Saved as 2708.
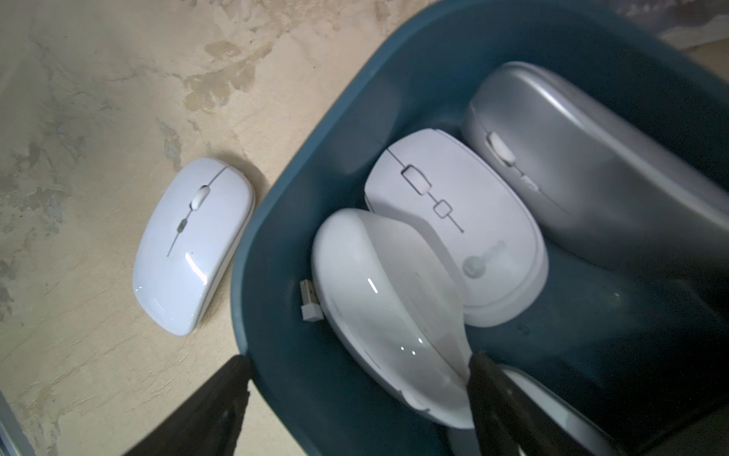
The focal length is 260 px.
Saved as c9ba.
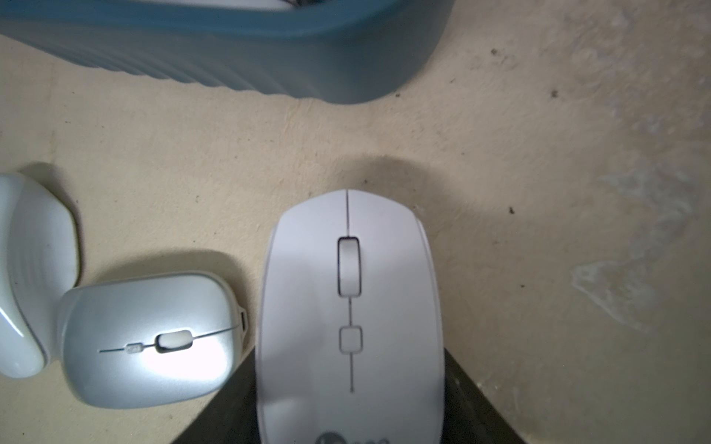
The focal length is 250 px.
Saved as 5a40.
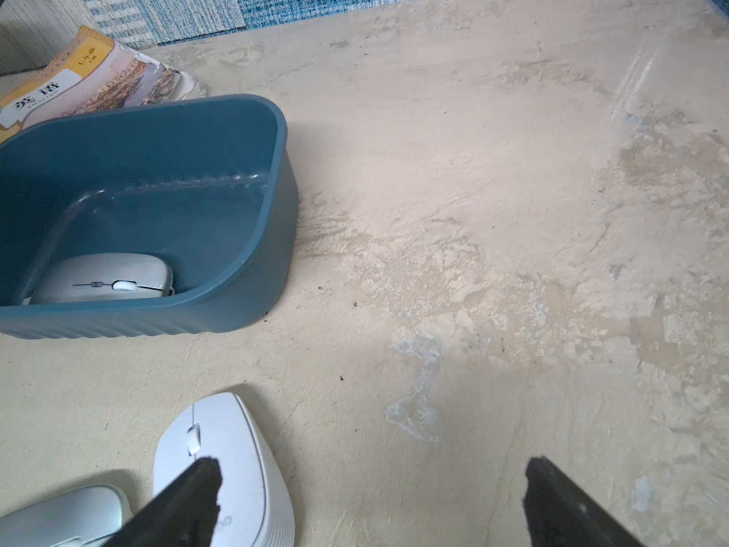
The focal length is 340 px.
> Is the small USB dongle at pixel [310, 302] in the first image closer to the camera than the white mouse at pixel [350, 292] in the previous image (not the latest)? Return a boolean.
False
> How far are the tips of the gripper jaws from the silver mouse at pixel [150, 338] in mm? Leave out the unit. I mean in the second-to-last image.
96
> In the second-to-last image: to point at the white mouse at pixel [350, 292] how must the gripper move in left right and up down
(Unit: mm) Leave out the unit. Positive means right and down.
(-1, -40)
